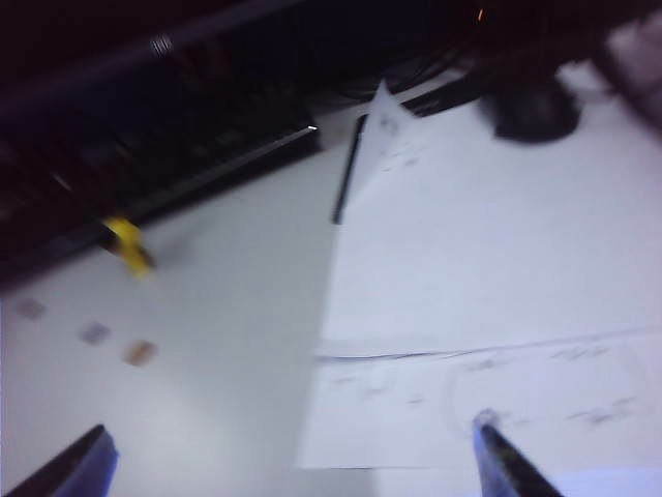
What direction, left or right, puts the gripper in line with the brassy coin?
Answer: left
What direction, left or right, puts the gripper in line with the pen?
Answer: right
how much further forward from the gripper tips to the pen
(in millimetres) Number only.
Answer: 355
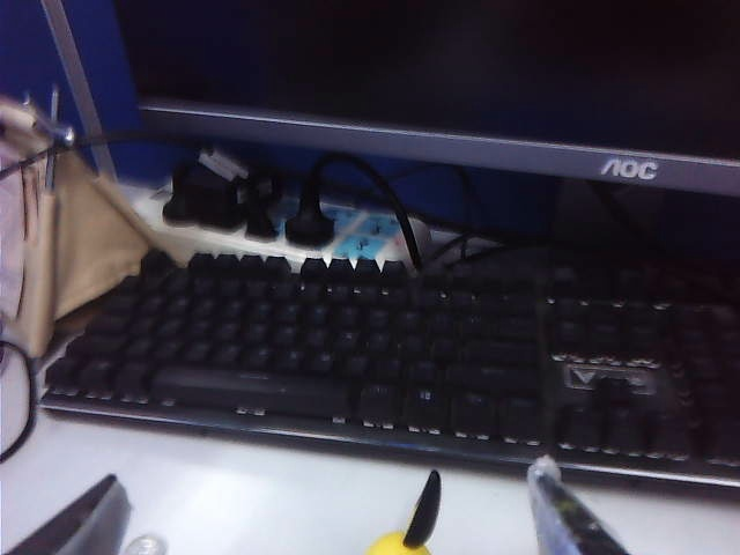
how much further forward from the gripper tips to the black plastic keyboard seen at (382, 360)
(in millimetres) Number only.
Answer: 154
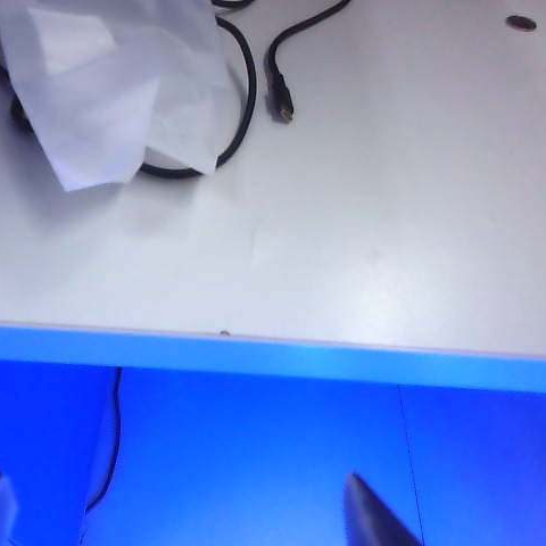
how much further forward from the gripper tips to the white bag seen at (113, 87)
(in millimetres) Number only.
Answer: 151
